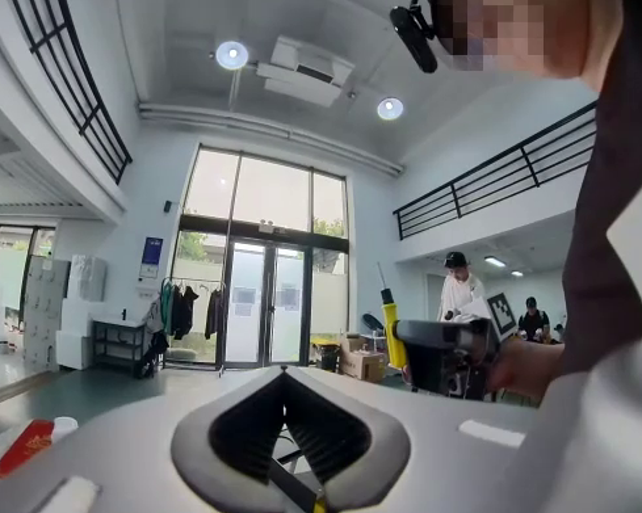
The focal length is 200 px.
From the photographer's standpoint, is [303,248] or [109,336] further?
[303,248]

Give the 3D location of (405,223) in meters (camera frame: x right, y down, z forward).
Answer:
(1.989, -0.777, 4.643)

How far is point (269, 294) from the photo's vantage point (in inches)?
134.34

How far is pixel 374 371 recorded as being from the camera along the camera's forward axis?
2959mm

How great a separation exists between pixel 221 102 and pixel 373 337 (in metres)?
5.61

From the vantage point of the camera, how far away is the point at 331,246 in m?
4.22

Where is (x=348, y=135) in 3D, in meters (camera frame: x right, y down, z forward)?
(0.761, -2.983, 4.608)

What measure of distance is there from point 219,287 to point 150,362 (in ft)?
5.14

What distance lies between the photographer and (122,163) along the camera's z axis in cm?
221.2

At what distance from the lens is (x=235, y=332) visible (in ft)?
9.82

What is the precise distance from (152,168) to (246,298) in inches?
116.23

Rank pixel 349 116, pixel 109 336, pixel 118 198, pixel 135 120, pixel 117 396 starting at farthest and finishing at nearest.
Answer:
pixel 349 116 > pixel 135 120 > pixel 118 198 > pixel 109 336 > pixel 117 396

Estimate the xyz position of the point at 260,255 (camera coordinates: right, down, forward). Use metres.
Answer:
(-1.096, -0.032, 3.499)

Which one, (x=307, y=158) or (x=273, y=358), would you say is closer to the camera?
(x=273, y=358)

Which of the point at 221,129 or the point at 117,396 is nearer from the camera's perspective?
the point at 117,396

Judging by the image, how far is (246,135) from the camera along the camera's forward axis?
361.7 cm

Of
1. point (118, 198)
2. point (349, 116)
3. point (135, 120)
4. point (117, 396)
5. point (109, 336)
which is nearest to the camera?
point (117, 396)

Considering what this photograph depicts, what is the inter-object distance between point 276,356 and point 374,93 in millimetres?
5711

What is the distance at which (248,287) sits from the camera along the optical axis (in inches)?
128.58

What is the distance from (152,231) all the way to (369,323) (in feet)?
14.10

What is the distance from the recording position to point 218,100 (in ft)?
10.78

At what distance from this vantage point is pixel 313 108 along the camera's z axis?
4.08m

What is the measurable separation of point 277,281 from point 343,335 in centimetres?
158.4
